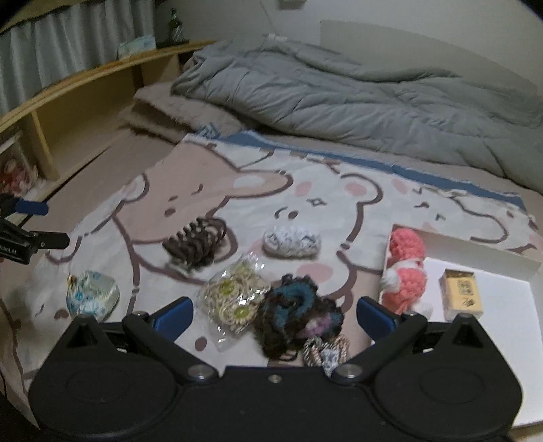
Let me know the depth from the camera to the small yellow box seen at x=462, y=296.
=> 10.2 inches
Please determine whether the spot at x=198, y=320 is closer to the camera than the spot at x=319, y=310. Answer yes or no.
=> no
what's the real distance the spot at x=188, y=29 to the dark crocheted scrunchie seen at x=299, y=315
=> 62.3 inches
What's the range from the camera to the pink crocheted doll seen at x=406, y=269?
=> 10.8 inches
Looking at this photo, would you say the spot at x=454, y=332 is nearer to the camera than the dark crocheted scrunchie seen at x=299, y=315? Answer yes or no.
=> yes
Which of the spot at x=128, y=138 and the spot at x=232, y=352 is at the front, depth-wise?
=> the spot at x=232, y=352
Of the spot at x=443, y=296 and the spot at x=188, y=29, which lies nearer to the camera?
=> the spot at x=443, y=296
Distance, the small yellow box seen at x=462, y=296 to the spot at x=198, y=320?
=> 13.5 inches
